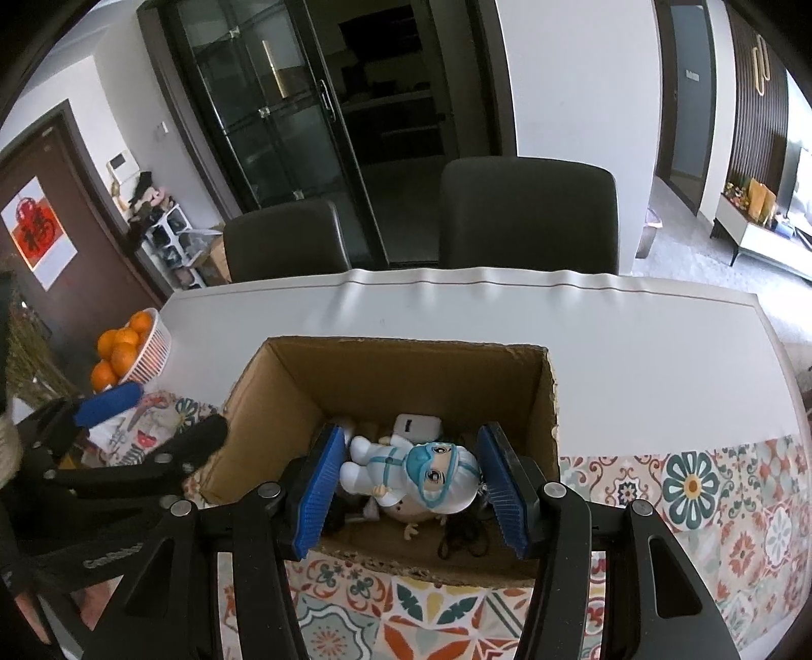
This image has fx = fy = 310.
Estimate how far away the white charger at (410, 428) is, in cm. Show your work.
Actual size ≈ 4.6 cm
Opposite edges: (393, 427), (441, 431)
Size in the image = √((441 − 393)² + (431 − 427)²) = 48 px
Distance = focal length × actual size / size in the image = 310 × 4.6 / 48 = 29.7 cm
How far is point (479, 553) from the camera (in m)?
0.240
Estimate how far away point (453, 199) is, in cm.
58.6
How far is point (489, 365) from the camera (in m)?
0.215
